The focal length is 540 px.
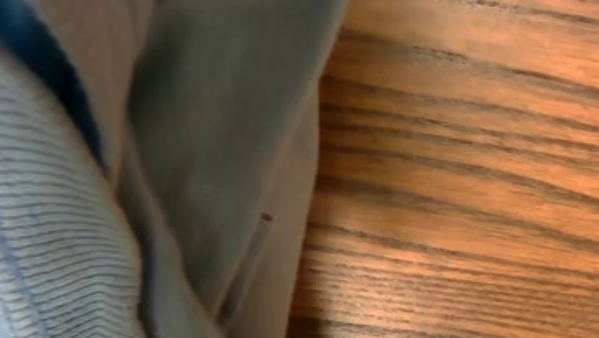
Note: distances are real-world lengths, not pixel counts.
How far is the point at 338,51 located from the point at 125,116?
43 mm

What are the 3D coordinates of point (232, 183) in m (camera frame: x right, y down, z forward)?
(-0.013, 0.003, 0.109)

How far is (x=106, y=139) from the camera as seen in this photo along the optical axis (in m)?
0.106

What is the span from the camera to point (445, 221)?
11.5 cm

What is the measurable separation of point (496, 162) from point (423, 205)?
18 mm

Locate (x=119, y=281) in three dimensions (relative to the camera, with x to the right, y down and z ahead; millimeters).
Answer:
(-37, 23, 113)

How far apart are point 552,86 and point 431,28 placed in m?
0.028

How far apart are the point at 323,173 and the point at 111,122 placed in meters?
0.043

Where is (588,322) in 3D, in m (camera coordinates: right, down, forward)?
(0.069, 0.036, 0.119)

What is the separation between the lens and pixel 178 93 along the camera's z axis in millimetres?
107

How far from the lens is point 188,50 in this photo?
0.346 ft

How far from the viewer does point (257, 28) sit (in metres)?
0.104

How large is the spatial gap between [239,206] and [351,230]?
0.083ft

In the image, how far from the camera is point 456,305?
12.0 centimetres

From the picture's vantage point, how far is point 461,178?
0.370 ft

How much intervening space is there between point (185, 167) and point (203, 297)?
0.028 metres

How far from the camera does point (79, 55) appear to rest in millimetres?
100

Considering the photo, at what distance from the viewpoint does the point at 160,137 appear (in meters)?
0.109
